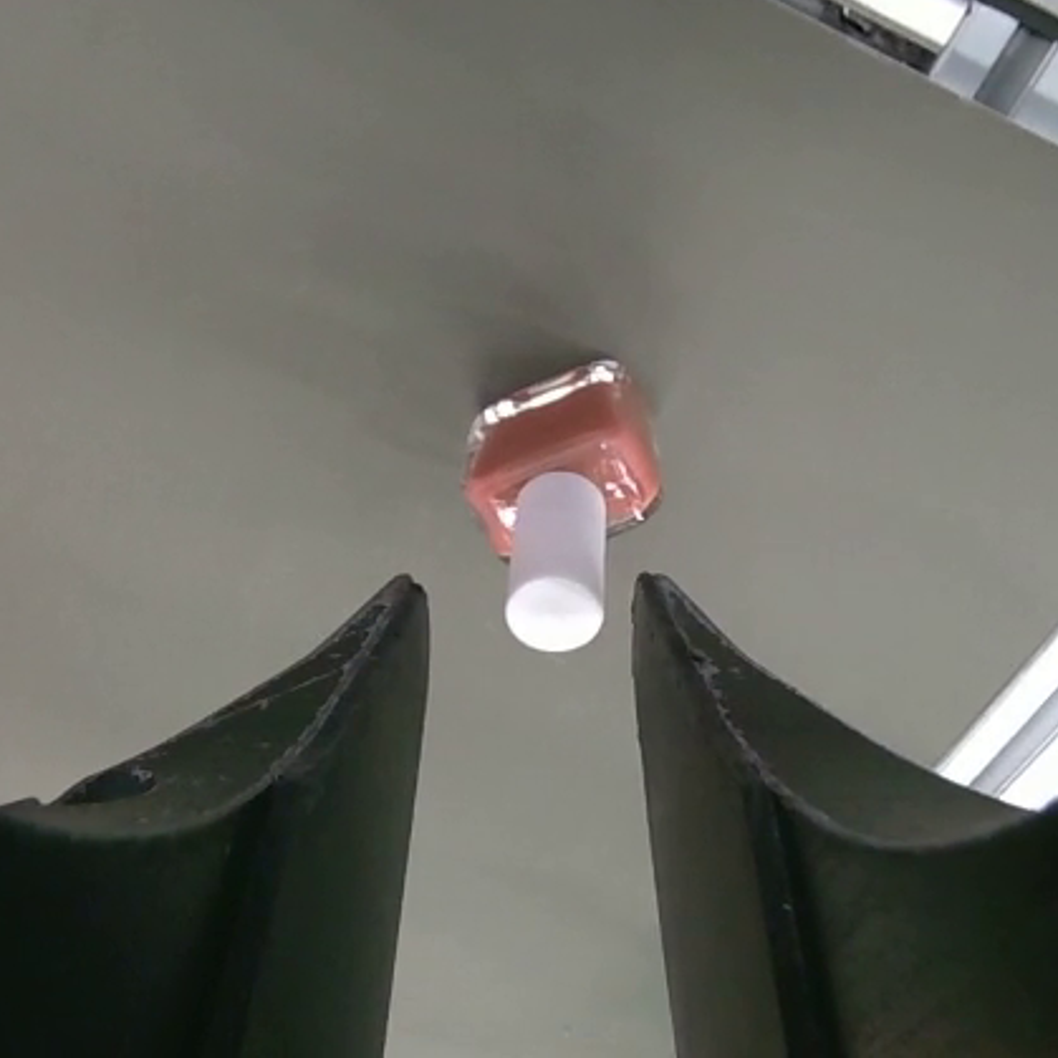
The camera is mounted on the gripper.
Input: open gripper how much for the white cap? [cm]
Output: Around 1.4 cm across.
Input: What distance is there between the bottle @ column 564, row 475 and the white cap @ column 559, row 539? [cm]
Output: About 1.9 cm, straight-line.
